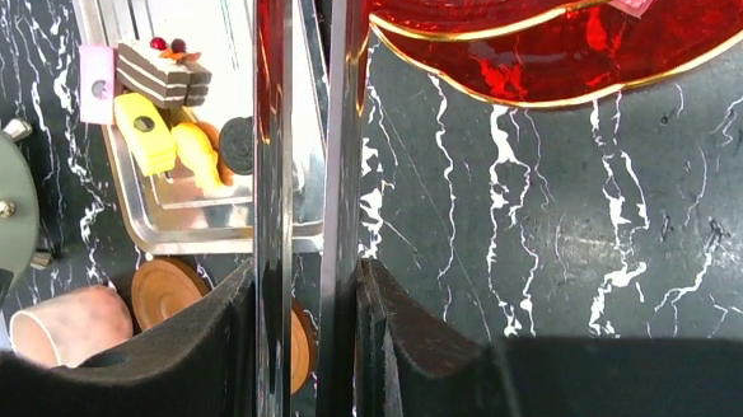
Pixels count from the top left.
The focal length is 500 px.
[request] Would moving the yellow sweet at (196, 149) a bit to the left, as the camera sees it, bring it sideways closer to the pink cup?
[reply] Yes
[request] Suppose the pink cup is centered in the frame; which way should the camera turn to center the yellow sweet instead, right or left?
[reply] Right
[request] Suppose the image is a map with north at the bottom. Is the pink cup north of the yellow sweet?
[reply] Yes
